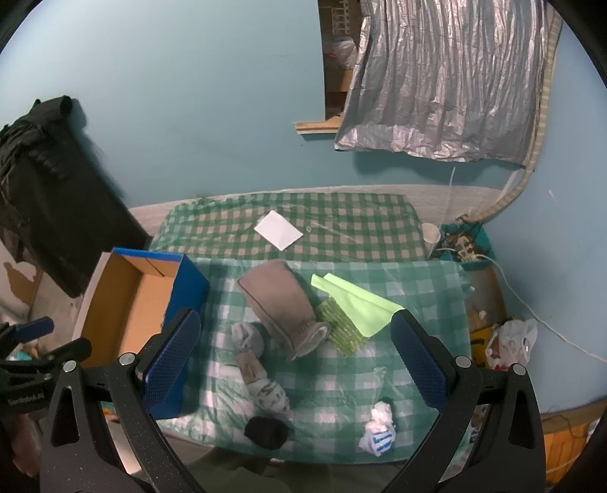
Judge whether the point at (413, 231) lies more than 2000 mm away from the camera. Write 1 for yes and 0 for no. 0
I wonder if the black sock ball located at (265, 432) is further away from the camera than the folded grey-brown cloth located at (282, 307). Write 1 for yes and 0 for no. 0
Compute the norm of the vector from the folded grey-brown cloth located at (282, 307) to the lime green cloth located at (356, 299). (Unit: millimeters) About 139 mm, straight-line.
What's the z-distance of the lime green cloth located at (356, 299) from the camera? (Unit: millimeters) Roughly 412 mm.
